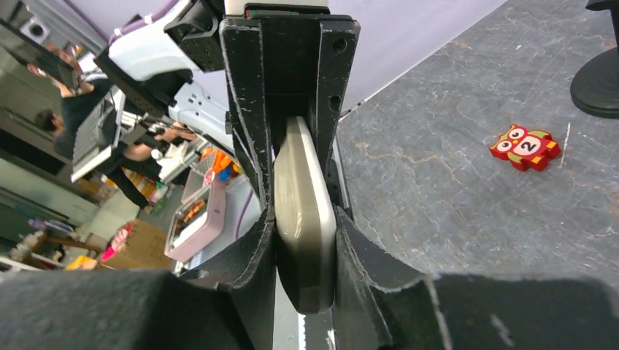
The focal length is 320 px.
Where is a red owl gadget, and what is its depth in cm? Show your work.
Pixel: (525, 147)
Endpoints: (508, 131), (544, 167)
Apparent size = sqrt((544 - 508)^2 + (167 - 131)^2) = 51 px
Physical size: about 6.8 cm
Distance = focal length * physical size / apparent size = 320 * 6.8 / 51 = 42.7 cm
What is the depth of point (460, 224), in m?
0.425
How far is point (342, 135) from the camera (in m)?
0.735
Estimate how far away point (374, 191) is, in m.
0.567
